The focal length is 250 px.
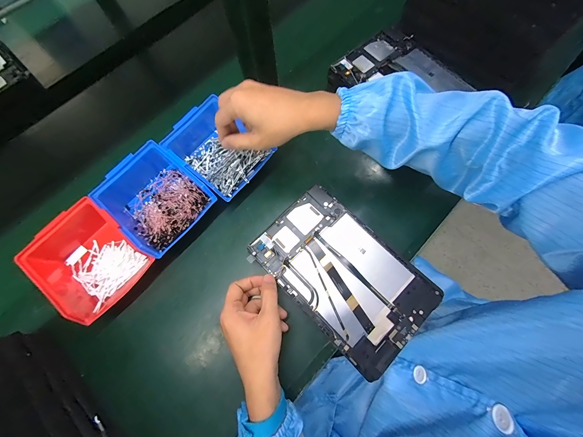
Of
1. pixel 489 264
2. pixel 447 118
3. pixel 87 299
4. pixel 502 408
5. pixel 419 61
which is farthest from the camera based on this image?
pixel 489 264

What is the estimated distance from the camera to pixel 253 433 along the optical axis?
0.854ft

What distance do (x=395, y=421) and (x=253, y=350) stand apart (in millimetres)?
220

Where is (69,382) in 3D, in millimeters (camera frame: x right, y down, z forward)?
(-289, 214, 318)

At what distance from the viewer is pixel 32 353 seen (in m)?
0.311

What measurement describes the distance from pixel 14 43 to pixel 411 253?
126.6cm

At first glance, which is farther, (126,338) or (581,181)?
(126,338)

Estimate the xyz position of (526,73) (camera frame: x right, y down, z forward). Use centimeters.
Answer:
(62.5, -38.6, 65.3)

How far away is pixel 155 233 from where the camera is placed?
0.354 metres

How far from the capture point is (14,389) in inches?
10.47

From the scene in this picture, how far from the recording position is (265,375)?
0.273m

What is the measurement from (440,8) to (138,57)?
963 millimetres

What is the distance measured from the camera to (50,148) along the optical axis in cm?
86.0

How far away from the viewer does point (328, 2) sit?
2.110ft

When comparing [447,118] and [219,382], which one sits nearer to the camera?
[447,118]

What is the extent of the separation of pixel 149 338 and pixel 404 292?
36.6 centimetres

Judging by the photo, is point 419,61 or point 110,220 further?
point 419,61

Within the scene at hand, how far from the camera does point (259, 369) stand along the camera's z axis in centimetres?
27.4

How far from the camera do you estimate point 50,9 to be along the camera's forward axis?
0.686m

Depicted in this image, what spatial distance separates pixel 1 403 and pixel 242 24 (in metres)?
0.496

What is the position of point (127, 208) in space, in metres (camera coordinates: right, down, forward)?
(-0.272, -0.017, 0.405)

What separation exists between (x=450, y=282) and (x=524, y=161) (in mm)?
334

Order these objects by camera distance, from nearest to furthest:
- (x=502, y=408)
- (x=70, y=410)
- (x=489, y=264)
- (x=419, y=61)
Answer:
1. (x=502, y=408)
2. (x=70, y=410)
3. (x=419, y=61)
4. (x=489, y=264)
